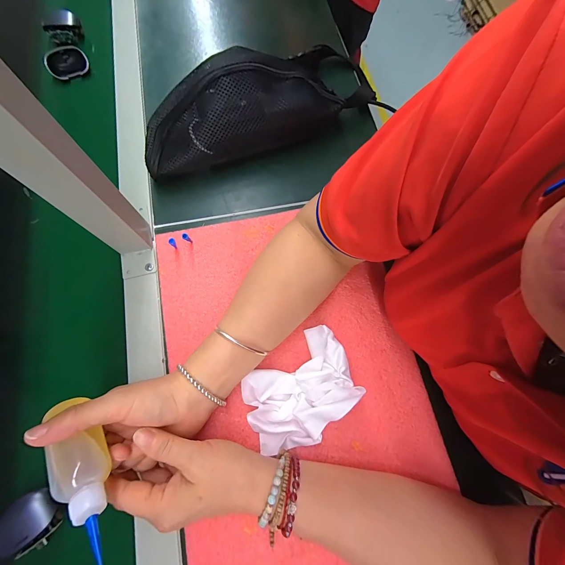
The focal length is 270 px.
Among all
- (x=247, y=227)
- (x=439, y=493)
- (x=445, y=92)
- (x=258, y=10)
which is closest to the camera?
(x=445, y=92)

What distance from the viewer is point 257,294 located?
0.260 m

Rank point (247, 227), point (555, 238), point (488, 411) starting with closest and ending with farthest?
point (555, 238), point (488, 411), point (247, 227)

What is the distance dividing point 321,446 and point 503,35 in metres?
0.325

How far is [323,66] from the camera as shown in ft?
1.512

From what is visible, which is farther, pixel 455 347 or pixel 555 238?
pixel 455 347

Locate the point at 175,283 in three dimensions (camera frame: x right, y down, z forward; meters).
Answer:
(-0.128, 0.001, 0.321)

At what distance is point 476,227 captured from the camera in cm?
15.5

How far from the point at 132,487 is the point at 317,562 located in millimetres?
181

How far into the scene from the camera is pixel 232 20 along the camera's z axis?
47.4 centimetres

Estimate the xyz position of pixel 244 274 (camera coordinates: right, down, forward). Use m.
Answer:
(-0.047, -0.010, 0.327)

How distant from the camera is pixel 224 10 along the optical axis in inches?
18.56

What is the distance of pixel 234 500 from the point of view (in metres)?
0.207

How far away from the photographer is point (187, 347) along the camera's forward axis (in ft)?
0.987

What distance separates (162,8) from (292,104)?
34.7 cm

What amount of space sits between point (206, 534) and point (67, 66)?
0.644 m

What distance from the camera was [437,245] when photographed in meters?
0.186

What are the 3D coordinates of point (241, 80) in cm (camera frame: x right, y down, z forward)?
(-4.9, -24.5, 32.3)

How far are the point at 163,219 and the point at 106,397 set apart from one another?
0.225 meters

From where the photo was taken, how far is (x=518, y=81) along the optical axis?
0.357 feet

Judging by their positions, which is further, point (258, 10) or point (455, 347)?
point (258, 10)

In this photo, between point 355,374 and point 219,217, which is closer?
point 355,374

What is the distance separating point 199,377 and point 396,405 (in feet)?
0.687
